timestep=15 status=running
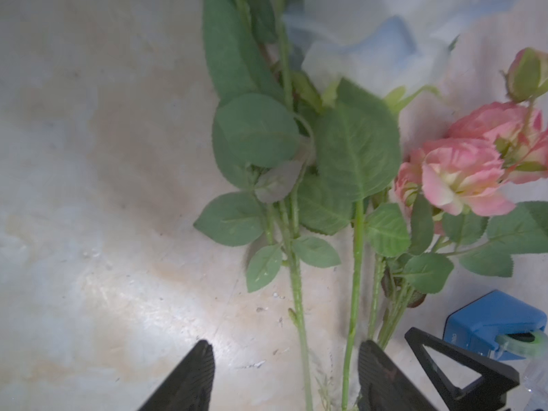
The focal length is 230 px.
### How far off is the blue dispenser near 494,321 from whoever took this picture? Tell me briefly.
The camera is 10.1 inches from the blue dispenser near 494,321.

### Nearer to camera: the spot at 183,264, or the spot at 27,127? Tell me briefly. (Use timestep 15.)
The nearer one is the spot at 27,127.

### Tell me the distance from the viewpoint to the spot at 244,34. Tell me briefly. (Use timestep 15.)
The depth is 4.0 inches.

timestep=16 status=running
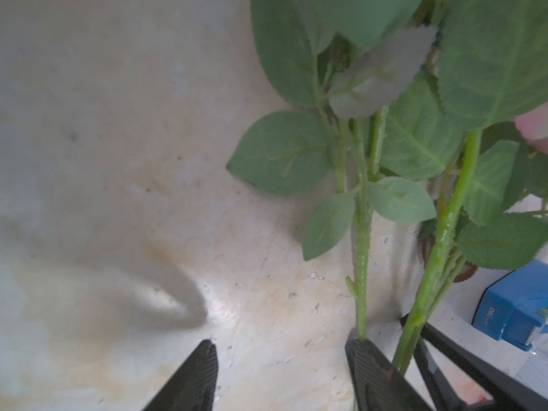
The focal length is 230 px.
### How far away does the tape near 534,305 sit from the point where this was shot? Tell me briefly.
Close to 8.8 inches.

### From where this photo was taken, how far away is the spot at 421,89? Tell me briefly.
Somewhere near 2.9 inches.

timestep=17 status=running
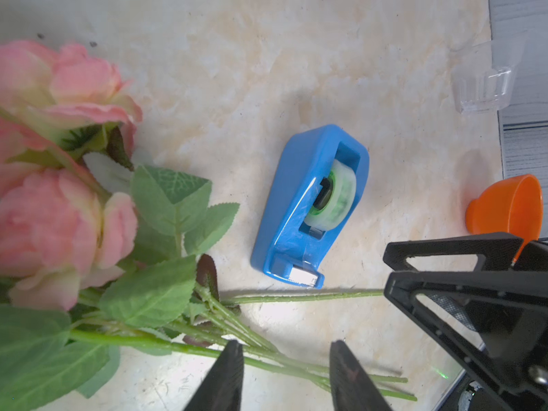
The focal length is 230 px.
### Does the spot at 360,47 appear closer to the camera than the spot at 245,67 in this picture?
No

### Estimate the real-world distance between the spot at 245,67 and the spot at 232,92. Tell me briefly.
roughly 0.8 inches

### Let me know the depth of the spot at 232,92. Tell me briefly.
The spot at 232,92 sits about 6.9 inches away.

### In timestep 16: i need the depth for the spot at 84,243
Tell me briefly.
Close to 2.8 inches.

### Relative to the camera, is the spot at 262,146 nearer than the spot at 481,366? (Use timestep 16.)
Yes

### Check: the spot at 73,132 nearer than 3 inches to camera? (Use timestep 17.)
No

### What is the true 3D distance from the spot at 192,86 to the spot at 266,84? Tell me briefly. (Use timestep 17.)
About 2.3 inches apart.

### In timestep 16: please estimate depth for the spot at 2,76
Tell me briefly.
I'd say 2.1 inches.

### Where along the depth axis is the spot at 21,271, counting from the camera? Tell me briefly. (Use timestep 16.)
It's about 2.7 inches away.

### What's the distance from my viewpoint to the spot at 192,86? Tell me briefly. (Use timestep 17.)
6.4 inches.

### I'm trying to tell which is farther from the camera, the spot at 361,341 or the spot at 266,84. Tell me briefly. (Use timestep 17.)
The more distant is the spot at 361,341.

